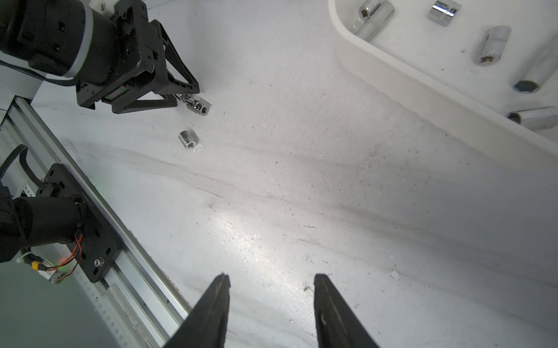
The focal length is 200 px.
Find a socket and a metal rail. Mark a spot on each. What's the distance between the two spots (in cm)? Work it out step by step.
Socket: pixel (189, 140), depth ≈ 25.9 cm
Metal rail: pixel (136, 264), depth ≈ 27.4 cm
Gap across the image ≈ 18.0 cm
Depth gap = 27.4 - 25.9 = 1.5 cm
Total distance = sqrt(gap across the image^2 + depth gap^2) = sqrt(18.0^2 + 1.5^2) = 18.1 cm
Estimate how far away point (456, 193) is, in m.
0.185
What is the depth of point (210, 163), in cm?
26.0
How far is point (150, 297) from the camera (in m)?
0.262
